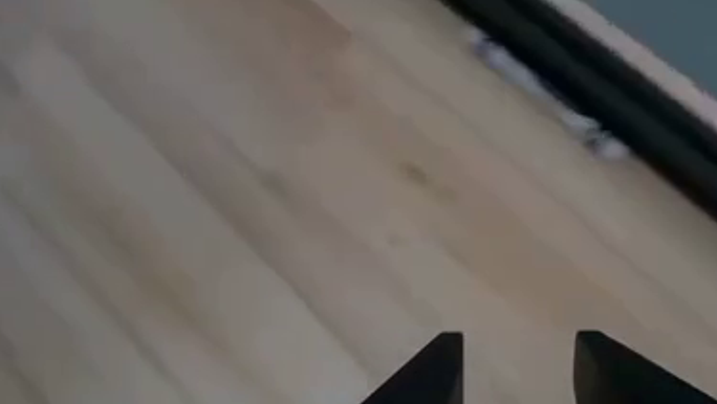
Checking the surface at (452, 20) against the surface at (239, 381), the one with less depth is the surface at (239, 381).
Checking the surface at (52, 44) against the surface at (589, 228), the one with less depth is the surface at (589, 228).
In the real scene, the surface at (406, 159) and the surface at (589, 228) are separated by 3.1 inches, point to point.
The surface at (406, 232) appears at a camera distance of 9.5 inches.
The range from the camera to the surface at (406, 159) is 10.0 inches.
